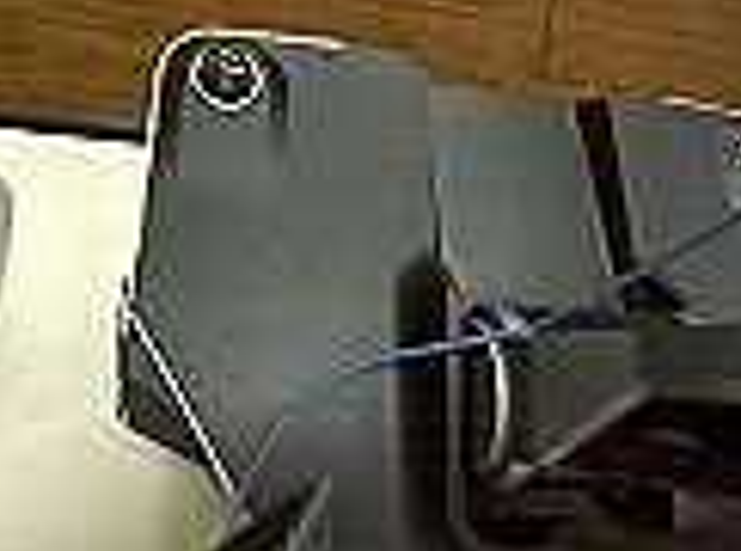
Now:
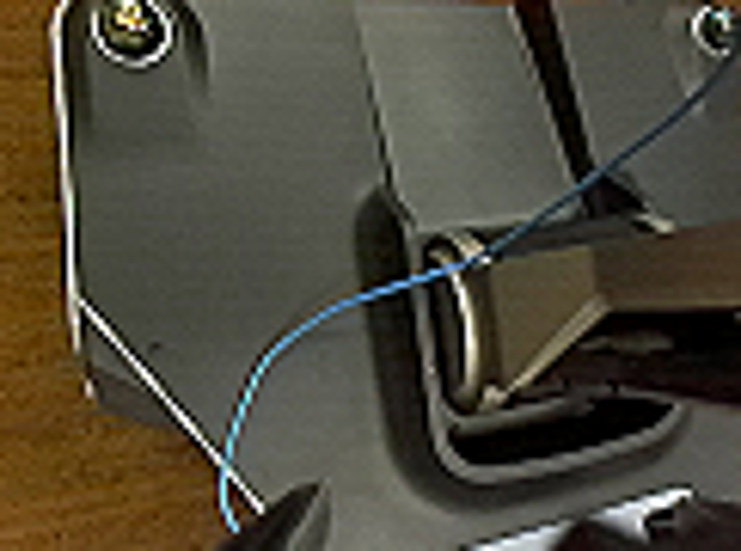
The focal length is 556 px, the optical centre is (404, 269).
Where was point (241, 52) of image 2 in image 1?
[321, 110]
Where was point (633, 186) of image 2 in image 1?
[672, 288]
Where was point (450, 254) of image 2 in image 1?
[491, 324]
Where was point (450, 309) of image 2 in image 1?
[484, 378]
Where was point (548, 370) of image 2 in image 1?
[578, 450]
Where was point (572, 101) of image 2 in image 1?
[621, 199]
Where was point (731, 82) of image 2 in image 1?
out of view
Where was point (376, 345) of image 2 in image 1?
[404, 405]
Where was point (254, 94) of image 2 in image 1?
[325, 150]
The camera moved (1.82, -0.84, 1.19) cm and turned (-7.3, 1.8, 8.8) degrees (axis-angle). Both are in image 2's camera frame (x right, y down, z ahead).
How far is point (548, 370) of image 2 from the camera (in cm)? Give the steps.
Match in image 1: (578, 450)
Lens distortion: small
Corrected for the turn = (578, 450) rotated by (7.3, -1.8, -8.8) degrees = (574, 347)
Parallax in x = 574 − 548 = 26 px
Pixels from centre = 574 − 404 = 170 px
Depth = (focal length × move right − pixels from centre × move ahead) / parallax = (556 × 1.82 − 170 × 1.19) / 26 = (1011.92 − 202.3) / 26 = 809.62 / 26 = 31.1 cm
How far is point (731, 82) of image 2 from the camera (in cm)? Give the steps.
Match in image 1: out of view, so can't triangulate
Depth by eye ≈ 56.4 cm
